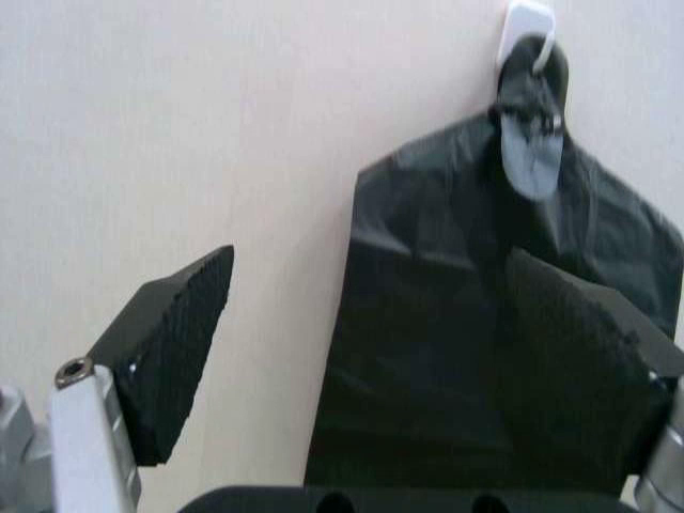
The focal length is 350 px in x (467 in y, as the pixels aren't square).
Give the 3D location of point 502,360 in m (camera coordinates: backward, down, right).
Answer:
(-0.336, 0.074, 0.158)

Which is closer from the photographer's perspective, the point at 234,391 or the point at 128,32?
the point at 128,32

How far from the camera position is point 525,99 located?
12.47 inches

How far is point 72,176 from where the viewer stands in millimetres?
312

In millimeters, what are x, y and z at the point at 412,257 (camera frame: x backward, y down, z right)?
(-309, -2, 64)

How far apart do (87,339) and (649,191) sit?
61.5 centimetres

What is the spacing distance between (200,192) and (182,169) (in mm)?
23

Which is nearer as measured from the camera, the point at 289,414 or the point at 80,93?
the point at 80,93

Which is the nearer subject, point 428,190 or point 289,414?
point 428,190

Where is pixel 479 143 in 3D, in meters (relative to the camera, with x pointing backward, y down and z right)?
(-0.312, -0.079, 0.125)

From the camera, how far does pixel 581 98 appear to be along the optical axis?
0.360 m

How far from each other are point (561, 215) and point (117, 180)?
16.05 inches

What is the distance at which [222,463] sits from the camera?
15.07 inches

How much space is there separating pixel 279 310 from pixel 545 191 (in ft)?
0.876

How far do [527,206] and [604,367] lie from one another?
0.257 m

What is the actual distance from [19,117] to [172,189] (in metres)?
0.132

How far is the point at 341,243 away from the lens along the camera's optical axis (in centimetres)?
35.6

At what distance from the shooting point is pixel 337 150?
1.111 ft

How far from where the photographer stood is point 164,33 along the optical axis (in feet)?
0.988

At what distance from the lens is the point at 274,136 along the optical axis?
0.329m

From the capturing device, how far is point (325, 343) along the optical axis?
373mm
